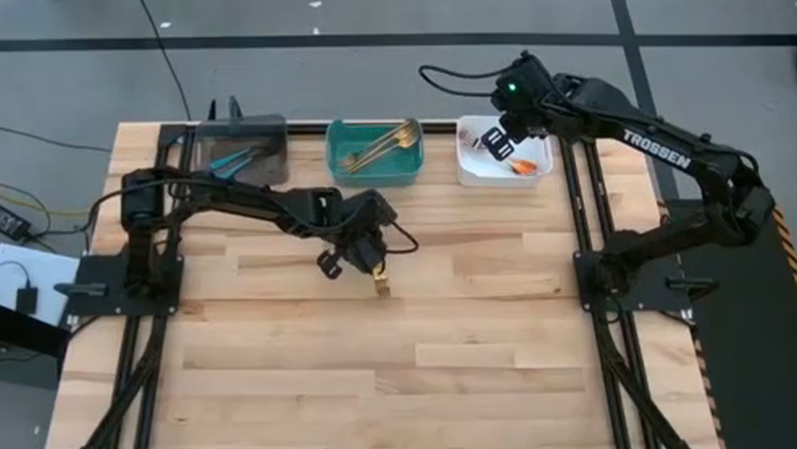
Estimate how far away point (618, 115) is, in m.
0.70
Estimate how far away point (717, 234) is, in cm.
69.4
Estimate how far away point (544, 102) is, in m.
0.75
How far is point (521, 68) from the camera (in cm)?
76.4
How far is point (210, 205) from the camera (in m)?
0.72
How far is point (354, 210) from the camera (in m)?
0.86
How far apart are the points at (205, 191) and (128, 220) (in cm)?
10.9
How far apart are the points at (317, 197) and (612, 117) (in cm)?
46.0
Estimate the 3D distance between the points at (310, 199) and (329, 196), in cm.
4.2
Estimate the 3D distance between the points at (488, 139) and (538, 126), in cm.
10.0
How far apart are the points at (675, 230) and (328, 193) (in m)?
0.55
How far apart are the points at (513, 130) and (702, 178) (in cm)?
31.1
